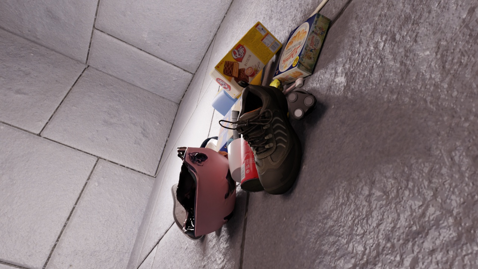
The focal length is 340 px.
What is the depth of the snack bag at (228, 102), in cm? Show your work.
Opposite edges: (216, 110), (264, 67)
Real span across the line of sight: about 22.2 cm
Apparent span = sqrt((264 - 216)^2 + (110 - 67)^2) = 64 px
Distance from the camera = focal length * real span / apparent span = 340 * 22.2 / 64 = 117.9 cm
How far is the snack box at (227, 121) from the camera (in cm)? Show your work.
Opposite edges: (232, 101), (226, 157)
Real span across the line of sight: about 16.9 cm
Apparent span = sqrt((232 - 226)^2 + (157 - 101)^2) = 56 px
Distance from the camera = focal length * real span / apparent span = 340 * 16.9 / 56 = 102.6 cm
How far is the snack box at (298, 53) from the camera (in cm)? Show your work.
Opposite edges: (316, 13), (290, 82)
Real span across the line of sight: about 18.4 cm
Apparent span = sqrt((316 - 290)^2 + (82 - 13)^2) = 74 px
Distance from the camera = focal length * real span / apparent span = 340 * 18.4 / 74 = 84.5 cm
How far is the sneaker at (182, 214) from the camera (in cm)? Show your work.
Opposite edges: (172, 186), (198, 239)
Real span across the line of sight: about 20.1 cm
Apparent span = sqrt((198 - 172)^2 + (239 - 186)^2) = 59 px
Distance from the camera = focal length * real span / apparent span = 340 * 20.1 / 59 = 115.8 cm
